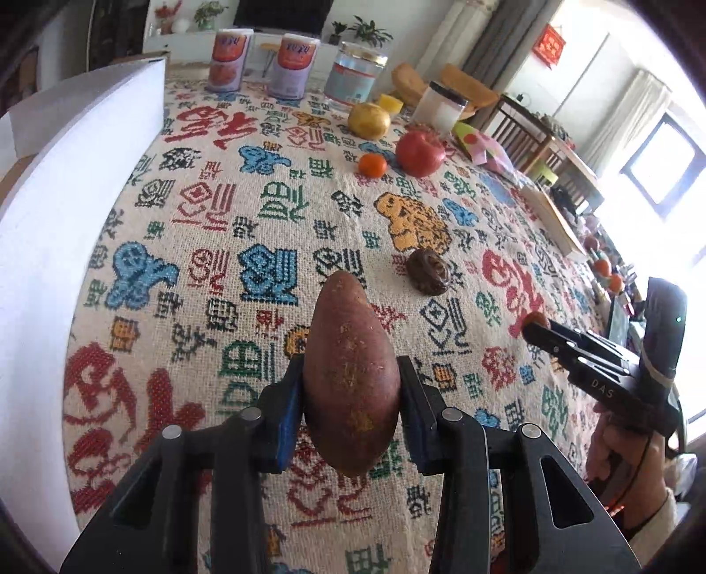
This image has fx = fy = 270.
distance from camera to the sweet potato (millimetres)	90
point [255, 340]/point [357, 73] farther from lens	point [357, 73]
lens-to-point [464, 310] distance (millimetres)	240
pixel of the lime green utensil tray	Not in the image.
